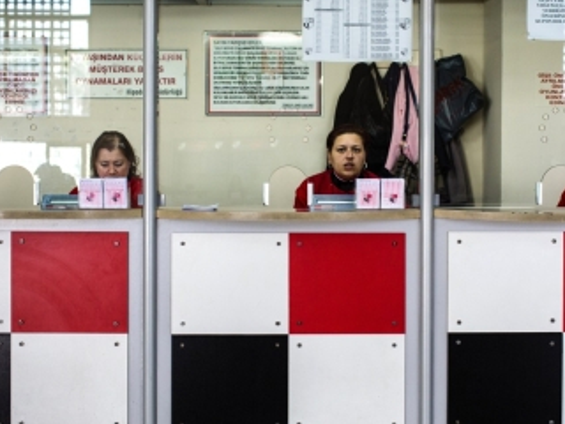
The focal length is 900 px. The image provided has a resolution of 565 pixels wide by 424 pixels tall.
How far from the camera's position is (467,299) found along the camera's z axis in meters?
3.49

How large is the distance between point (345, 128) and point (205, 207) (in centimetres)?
80

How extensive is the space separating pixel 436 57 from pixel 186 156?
4.14ft

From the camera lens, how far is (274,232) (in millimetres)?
3501

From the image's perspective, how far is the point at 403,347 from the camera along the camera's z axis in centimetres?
351

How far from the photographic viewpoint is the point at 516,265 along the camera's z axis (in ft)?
11.4

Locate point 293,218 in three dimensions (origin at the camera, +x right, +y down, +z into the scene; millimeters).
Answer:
(45, 23, 3447)

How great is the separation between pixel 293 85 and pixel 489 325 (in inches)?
60.4

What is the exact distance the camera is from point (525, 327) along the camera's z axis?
11.5 feet

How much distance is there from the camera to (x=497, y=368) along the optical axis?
3.50m

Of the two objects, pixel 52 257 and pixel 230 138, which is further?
pixel 230 138

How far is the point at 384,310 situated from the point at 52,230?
1325mm

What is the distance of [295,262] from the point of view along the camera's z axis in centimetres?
351

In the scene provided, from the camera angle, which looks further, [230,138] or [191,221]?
[230,138]

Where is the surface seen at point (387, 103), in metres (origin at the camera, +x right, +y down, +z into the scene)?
(0.45, -0.47, 3.84)

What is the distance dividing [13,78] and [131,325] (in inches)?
55.5

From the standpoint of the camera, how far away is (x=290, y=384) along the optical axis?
3514 mm

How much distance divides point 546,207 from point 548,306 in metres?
0.52

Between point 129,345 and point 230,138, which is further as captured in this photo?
point 230,138

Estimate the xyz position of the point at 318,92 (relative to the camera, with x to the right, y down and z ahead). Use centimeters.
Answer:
(17, -57, 427)

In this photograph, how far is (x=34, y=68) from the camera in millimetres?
4210
